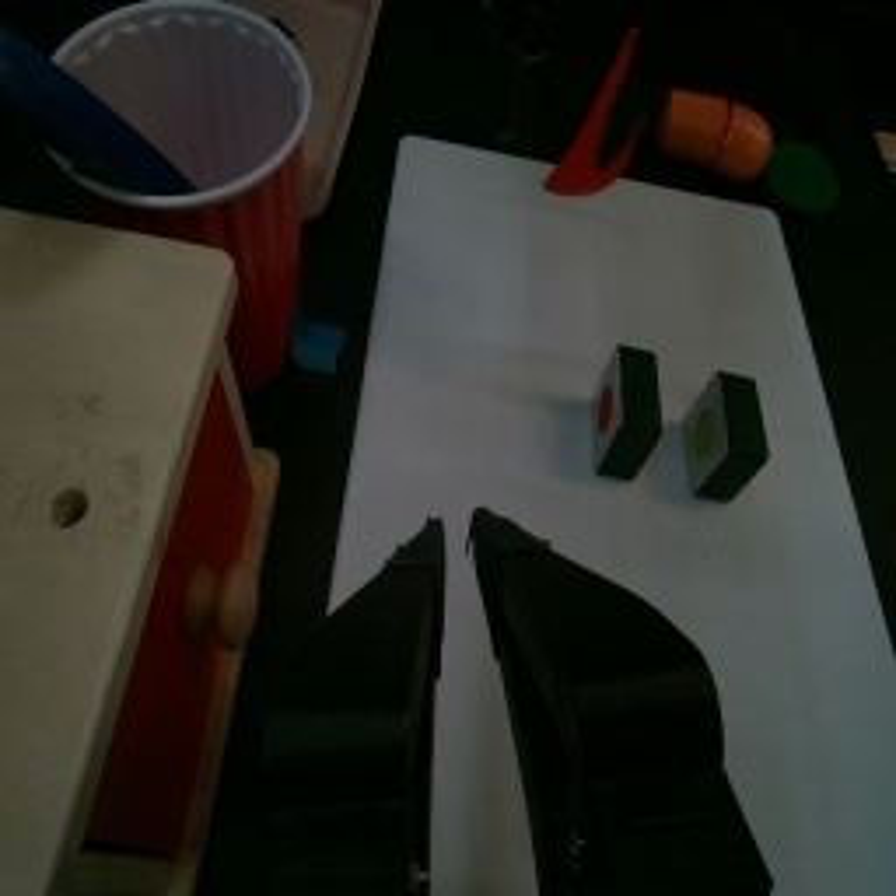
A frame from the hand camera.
(1) Which is at a greater distance from the camera, the round orange toy food or the glossy red plastic cup?
Solution: round orange toy food
(2) Which is at a greater distance from the camera, the red toy knife located at column 603, row 127 or the blue toy knife located at column 92, row 141?
Solution: red toy knife
(3) Checking: how far is the glossy red plastic cup located at column 197, row 141 from the round orange toy food located at column 719, row 131? Give it in mm. Digits only.
Solution: 318
